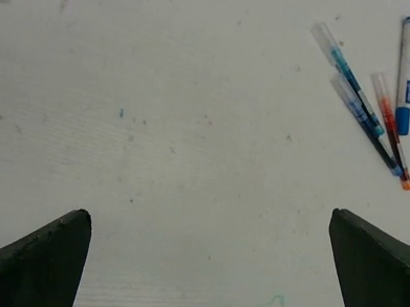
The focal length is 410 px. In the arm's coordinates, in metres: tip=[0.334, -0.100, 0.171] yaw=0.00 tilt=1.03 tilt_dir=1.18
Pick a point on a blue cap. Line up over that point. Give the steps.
Blue cap: at (403, 119)
Going straight down, the gripper lands at: (97, 198)
Error right in the picture ≈ 0.335 m
Error up in the picture ≈ 0.085 m
Picture right, in the arm's axes = (cos(yaw), sin(yaw)) = (cos(0.00), sin(0.00)) = (1.000, 0.000)
Picture up, in the arm's axes = (-sin(yaw), cos(yaw)) = (0.000, 1.000)
Move = error right × picture right + error up × picture up = 0.335 × (1.000, 0.000) + 0.085 × (0.000, 1.000) = (0.335, 0.085) m
New position = tip + move = (0.334, -0.100) + (0.335, 0.085) = (0.669, -0.015) m
Distance to move = √(0.335² + 0.085²) = 0.346 m
Lined up already (within 0.02 m)? 0.346 ≥ 0.02, so no
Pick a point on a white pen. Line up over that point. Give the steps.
White pen: at (407, 63)
Going straight down, the gripper lands at: (97, 198)
Error right in the picture ≈ 0.347 m
Error up in the picture ≈ 0.152 m
Picture right, in the arm's axes = (cos(yaw), sin(yaw)) = (cos(0.00), sin(0.00)) = (1.000, 0.000)
Picture up, in the arm's axes = (-sin(yaw), cos(yaw)) = (0.000, 1.000)
Move = error right × picture right + error up × picture up = 0.347 × (1.000, 0.000) + 0.152 × (0.000, 1.000) = (0.347, 0.152) m
New position = tip + move = (0.334, -0.100) + (0.347, 0.152) = (0.681, 0.052) m
Distance to move = √(0.347² + 0.152²) = 0.379 m
Lined up already (within 0.02 m)? 0.379 ≥ 0.02, so no
